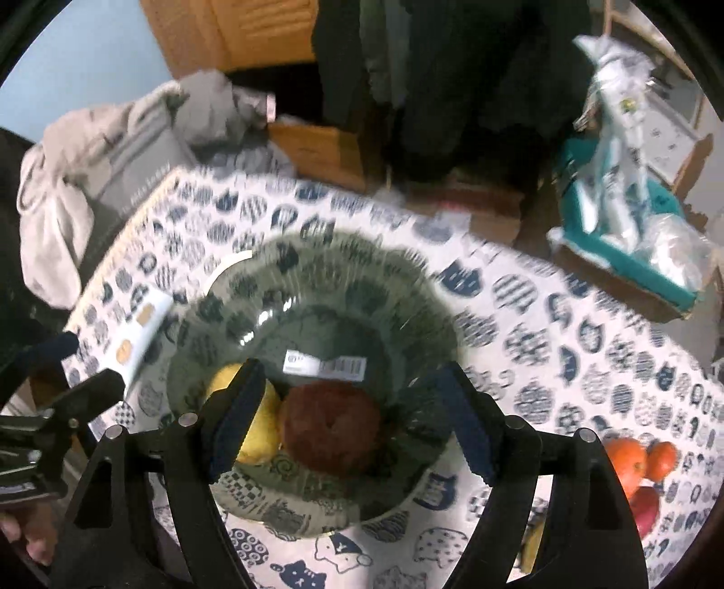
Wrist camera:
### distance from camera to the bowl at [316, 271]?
About 27.9cm

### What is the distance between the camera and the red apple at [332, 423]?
About 16.0cm

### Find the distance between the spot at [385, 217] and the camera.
About 27.9cm

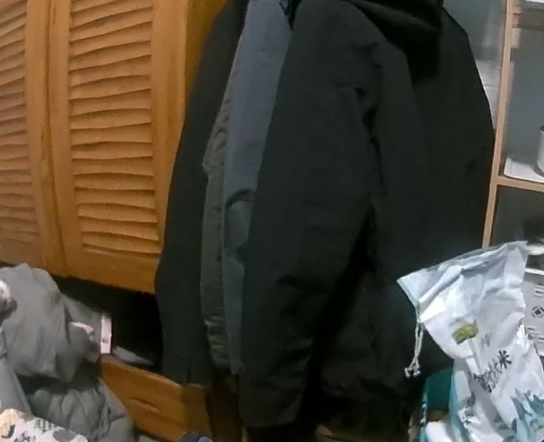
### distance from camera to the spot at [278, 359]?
About 68.9cm

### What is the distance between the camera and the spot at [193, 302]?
About 78.0cm

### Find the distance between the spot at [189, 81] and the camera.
About 78.4cm

